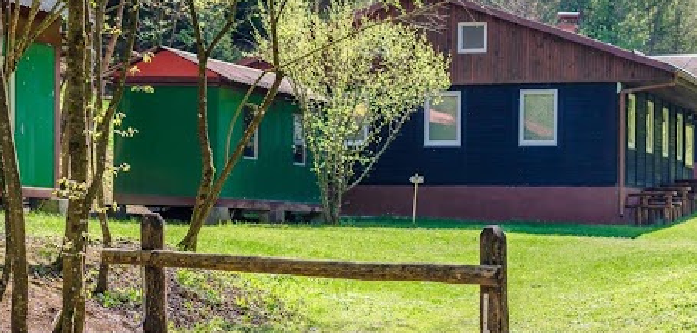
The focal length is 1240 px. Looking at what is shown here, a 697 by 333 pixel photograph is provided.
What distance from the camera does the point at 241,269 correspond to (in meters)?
7.84

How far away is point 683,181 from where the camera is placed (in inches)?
1436

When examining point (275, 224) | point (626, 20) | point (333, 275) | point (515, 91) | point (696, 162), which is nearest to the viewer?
point (333, 275)

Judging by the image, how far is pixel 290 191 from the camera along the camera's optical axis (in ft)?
96.2

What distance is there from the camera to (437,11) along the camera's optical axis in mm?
29208

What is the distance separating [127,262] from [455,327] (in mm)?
4424

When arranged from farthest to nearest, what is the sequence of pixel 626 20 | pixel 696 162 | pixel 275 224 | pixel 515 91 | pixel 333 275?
pixel 626 20, pixel 696 162, pixel 515 91, pixel 275 224, pixel 333 275

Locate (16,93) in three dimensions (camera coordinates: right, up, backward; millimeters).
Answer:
(-5209, 1165, -20280)

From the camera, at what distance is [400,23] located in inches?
1077

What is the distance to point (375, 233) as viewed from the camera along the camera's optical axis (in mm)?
22388

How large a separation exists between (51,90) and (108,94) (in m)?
6.24

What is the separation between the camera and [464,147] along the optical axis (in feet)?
97.9

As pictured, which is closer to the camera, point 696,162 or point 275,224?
point 275,224

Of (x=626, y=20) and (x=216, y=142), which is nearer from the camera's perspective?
(x=216, y=142)

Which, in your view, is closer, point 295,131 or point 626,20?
point 295,131

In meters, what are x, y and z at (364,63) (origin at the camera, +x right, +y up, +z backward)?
(0.35, 2.14, -25.97)

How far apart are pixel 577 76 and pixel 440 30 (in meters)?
3.55

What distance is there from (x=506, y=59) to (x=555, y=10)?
104ft

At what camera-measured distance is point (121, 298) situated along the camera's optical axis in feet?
36.7

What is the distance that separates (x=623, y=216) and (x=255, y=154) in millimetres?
8472

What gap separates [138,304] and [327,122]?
52.4 feet

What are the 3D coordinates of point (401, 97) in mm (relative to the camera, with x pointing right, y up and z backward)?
(1162, 1492, -27032)

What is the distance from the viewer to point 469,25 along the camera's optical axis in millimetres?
29601
